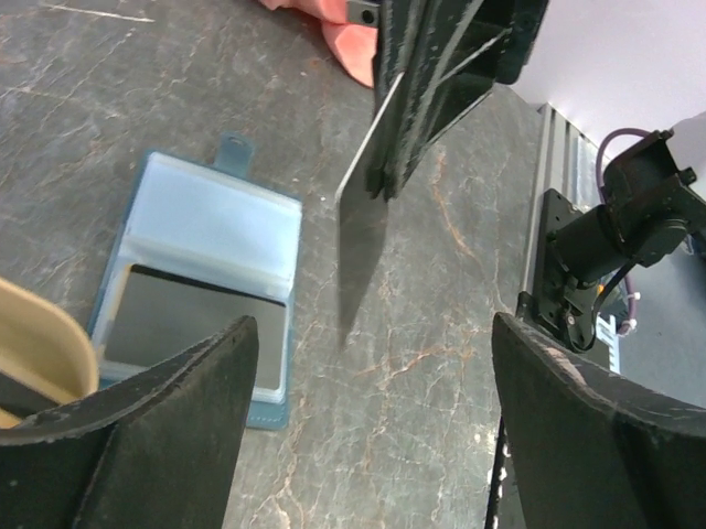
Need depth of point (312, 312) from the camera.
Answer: 30.5 centimetres
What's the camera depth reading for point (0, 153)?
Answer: 25.6 centimetres
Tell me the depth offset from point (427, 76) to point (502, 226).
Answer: 32.2 centimetres
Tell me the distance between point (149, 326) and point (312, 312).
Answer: 10.0 centimetres
